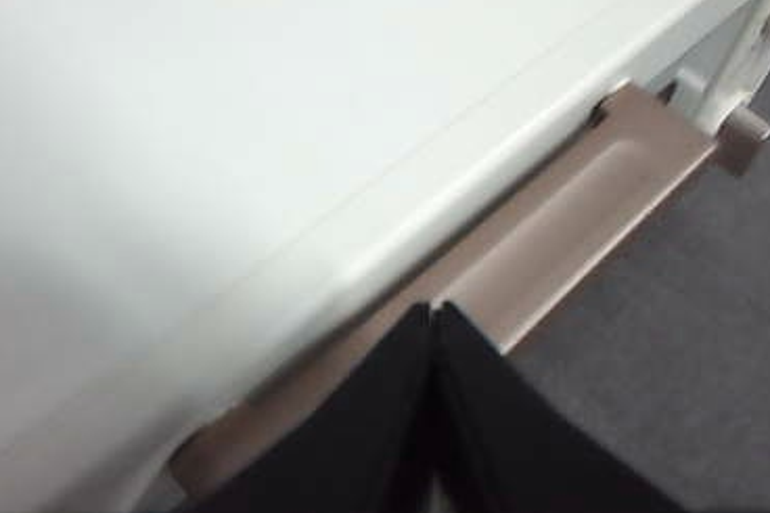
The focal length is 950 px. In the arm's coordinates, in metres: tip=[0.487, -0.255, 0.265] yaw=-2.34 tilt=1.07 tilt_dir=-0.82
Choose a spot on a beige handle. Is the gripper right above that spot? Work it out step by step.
Beige handle: at (584, 229)
Where the gripper would land: (418, 481)
Offset right in the picture ~ 0.036 m
Offset up in the picture ~ 0.058 m
Picture right, in the arm's axes = (cos(yaw), sin(yaw)) = (cos(-2.34), sin(-2.34)) = (-0.696, -0.718)
Picture up, in the arm's axes = (-sin(yaw), cos(yaw)) = (0.718, -0.696)
Move = offset right * picture right + offset up * picture up = 0.036 * (-0.696, -0.718) + 0.058 * (0.718, -0.696) = (0.017, -0.066) m
New position = tip + move = (0.487, -0.255) + (0.017, -0.066) = (0.504, -0.321) m
Length of the move = sqrt(0.017**2 + (-0.066)**2) = 0.068 m
Lined up (within 0.02 m)? 0.068 >= 0.02, so no
